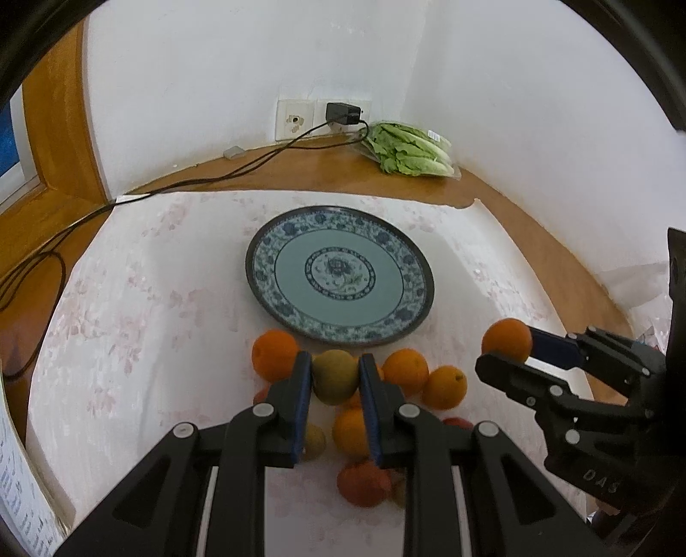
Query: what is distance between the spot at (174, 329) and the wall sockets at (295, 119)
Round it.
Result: Around 46cm.
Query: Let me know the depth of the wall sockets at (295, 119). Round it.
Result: Around 44cm.
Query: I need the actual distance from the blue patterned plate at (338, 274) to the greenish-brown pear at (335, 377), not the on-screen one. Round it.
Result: Around 15cm.
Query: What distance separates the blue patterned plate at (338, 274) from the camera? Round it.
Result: Around 25cm.
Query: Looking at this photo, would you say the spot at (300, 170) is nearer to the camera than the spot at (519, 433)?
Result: No.
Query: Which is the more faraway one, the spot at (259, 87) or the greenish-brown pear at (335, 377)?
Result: The spot at (259, 87).
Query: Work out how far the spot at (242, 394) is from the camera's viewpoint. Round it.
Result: Around 16cm.
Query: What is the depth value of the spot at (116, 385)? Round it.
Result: Around 14cm.
